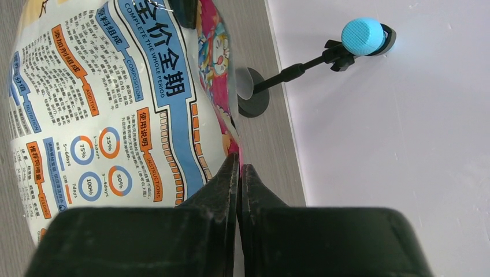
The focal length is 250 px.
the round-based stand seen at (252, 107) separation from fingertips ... 395 mm
